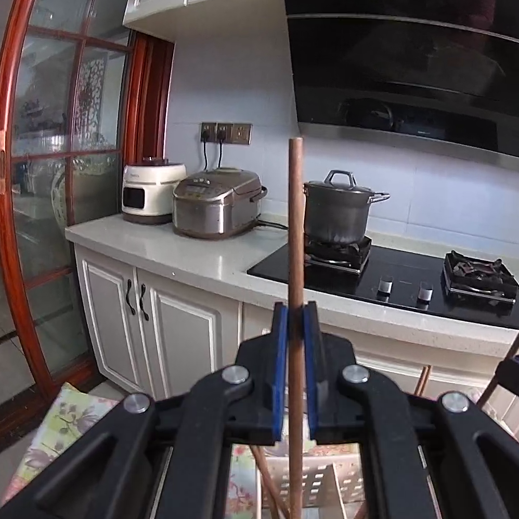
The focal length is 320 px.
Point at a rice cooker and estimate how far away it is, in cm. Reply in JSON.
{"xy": [219, 203], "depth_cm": 100.4}
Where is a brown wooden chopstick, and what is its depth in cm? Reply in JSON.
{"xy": [295, 230], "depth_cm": 13.4}
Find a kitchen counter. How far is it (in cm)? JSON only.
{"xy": [204, 249], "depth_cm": 95.9}
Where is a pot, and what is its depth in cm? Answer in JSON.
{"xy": [339, 208], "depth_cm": 86.7}
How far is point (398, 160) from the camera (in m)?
1.122
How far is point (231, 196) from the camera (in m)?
1.029
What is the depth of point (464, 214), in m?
1.079
